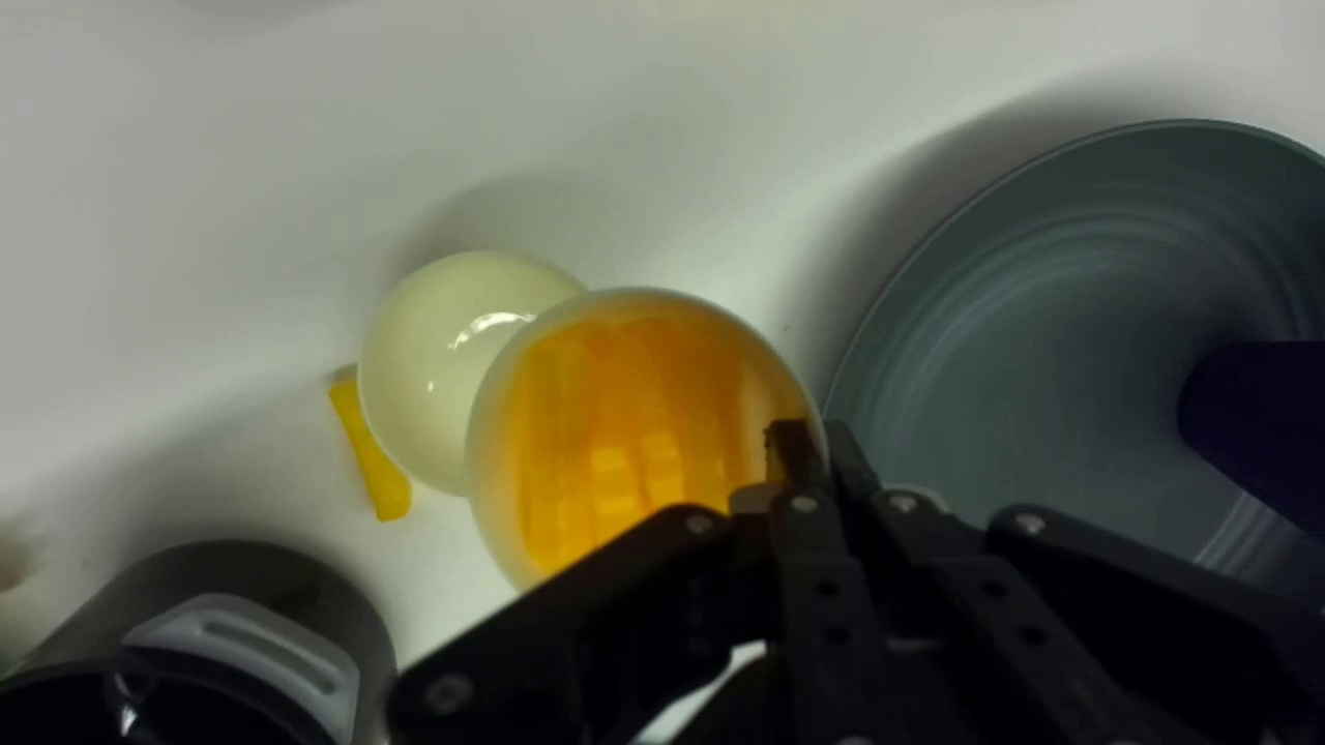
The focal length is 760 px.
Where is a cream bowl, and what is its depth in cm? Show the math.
Location: (418, 363)
Opposite edges: (390, 458), (506, 254)
Span in the image = √((506 − 390)² + (458 − 254)²) = 235 px
Physical span ≈ 7.5 cm
Depth = focal length × physical span ÷ span in the image = 760 × 7.5 ÷ 235 = 24.3 cm
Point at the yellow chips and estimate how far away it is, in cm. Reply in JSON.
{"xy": [632, 436], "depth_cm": 17.1}
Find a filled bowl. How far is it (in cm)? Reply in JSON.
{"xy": [770, 379], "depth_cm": 17.0}
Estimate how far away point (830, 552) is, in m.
0.109
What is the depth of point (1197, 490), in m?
0.323
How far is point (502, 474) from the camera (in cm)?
17.5
